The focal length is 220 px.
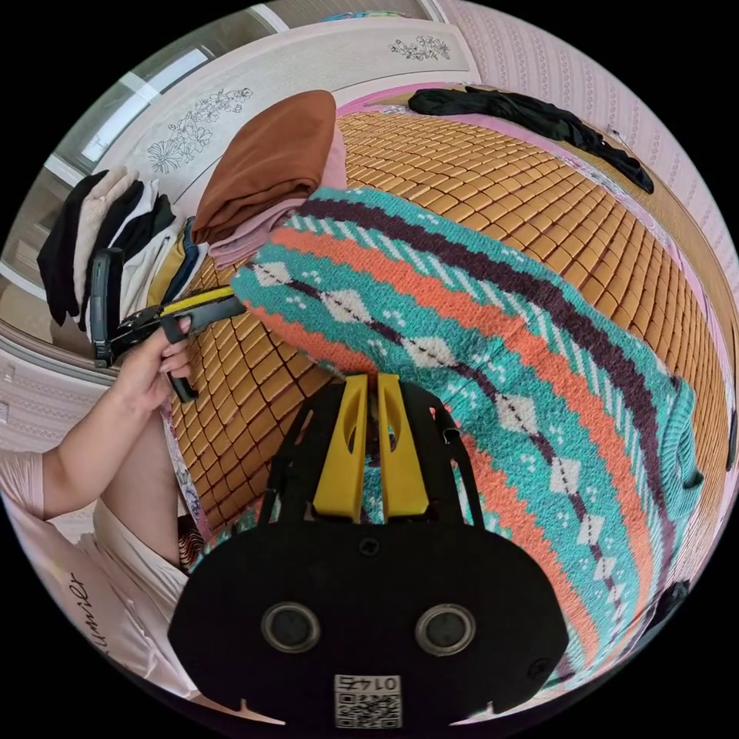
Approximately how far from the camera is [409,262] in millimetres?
153

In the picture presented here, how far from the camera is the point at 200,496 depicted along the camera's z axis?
0.180 metres

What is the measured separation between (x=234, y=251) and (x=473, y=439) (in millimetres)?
356

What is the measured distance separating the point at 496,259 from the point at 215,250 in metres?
0.359

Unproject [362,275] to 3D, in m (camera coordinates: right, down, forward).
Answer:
(-0.004, -0.079, 0.158)

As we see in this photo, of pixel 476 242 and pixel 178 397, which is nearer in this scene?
pixel 476 242

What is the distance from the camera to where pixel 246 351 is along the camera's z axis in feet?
0.647

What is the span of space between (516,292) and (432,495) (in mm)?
149

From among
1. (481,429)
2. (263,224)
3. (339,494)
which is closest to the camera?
(339,494)

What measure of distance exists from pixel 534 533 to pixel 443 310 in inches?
6.58

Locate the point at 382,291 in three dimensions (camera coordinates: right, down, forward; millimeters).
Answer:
(12, -63, 152)

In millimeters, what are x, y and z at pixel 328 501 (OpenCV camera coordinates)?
(-12, 39, 61)

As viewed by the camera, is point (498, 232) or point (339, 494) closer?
point (339, 494)

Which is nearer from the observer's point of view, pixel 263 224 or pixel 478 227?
pixel 478 227

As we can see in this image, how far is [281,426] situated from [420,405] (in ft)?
0.393

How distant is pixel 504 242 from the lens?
0.495ft

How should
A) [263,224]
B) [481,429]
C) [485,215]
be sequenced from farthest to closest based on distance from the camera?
[263,224], [485,215], [481,429]

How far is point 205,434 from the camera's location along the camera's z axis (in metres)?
0.192

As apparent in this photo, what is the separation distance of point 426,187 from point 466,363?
0.222 metres

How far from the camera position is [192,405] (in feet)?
0.689

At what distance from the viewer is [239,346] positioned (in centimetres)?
20.2

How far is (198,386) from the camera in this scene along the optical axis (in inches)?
8.34

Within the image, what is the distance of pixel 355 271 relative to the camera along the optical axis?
15.9 centimetres
